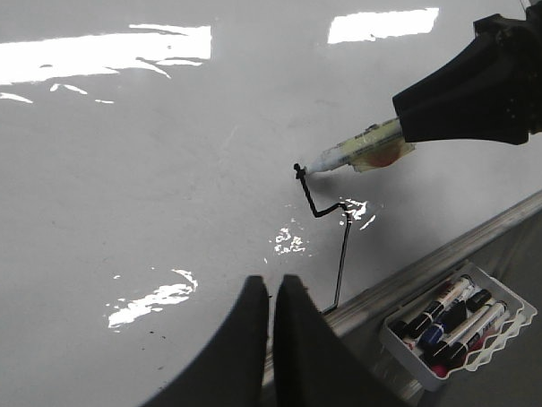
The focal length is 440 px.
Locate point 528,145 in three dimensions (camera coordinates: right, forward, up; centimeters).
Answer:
(29.8, 51.1, 6.7)

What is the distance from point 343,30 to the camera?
14.27 inches

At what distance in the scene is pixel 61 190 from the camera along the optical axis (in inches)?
9.10

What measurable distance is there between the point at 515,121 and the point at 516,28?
0.05 meters

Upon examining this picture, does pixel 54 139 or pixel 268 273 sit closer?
pixel 54 139

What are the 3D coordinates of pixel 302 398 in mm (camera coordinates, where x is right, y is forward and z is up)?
(5, 65, -28)

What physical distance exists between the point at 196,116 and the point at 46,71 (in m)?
0.09

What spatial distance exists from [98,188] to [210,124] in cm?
8.1

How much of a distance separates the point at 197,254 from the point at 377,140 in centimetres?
13.6

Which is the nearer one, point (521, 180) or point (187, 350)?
point (187, 350)

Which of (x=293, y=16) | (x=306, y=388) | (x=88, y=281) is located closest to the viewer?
(x=306, y=388)

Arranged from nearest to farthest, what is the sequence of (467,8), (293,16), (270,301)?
(270,301) → (293,16) → (467,8)

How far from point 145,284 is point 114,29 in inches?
5.89

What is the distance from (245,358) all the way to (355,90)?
314 mm

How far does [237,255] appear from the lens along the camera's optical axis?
27.7 centimetres

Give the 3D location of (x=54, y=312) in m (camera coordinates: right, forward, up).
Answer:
(-0.106, 0.221, -0.053)

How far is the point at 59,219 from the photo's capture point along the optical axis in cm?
22.9

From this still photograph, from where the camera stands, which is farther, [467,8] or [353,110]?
[467,8]

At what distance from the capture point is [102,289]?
234 mm

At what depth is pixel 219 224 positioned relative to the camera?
0.898 ft

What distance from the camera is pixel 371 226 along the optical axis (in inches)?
13.56

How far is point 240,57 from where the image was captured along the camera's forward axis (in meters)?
0.30

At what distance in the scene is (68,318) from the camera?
0.22 metres
